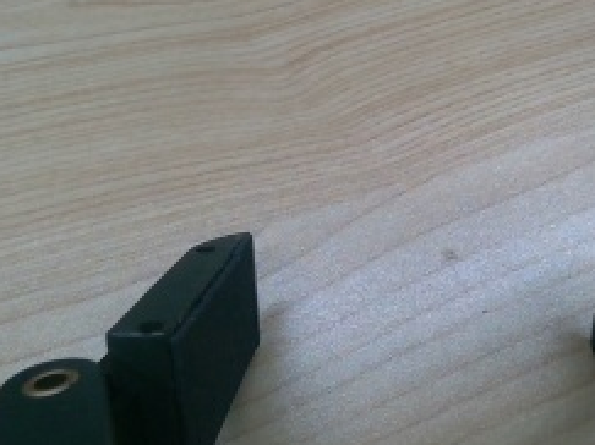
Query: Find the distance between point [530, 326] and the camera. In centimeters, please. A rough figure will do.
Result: ~11 centimeters
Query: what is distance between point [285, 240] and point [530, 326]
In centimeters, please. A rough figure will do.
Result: ~6 centimeters
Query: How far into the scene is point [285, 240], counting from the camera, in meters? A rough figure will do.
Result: ~0.12 meters
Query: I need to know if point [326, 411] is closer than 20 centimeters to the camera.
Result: yes
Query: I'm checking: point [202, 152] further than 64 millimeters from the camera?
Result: yes
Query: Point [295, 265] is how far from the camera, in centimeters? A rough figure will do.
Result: ~12 centimeters
